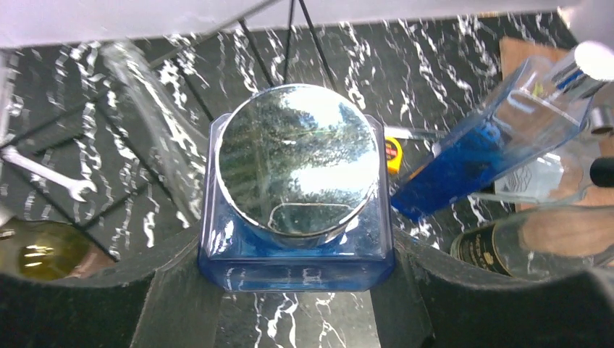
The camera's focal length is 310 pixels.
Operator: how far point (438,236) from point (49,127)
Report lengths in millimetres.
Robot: I get 623 mm.
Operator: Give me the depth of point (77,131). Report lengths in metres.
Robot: 0.477 m, roughly.
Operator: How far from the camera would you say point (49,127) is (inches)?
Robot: I'd estimate 18.8 in.
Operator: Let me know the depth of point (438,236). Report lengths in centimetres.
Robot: Around 47.8 cm.
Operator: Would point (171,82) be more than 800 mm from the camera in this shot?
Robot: No.
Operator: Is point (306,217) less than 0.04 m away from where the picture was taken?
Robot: No.
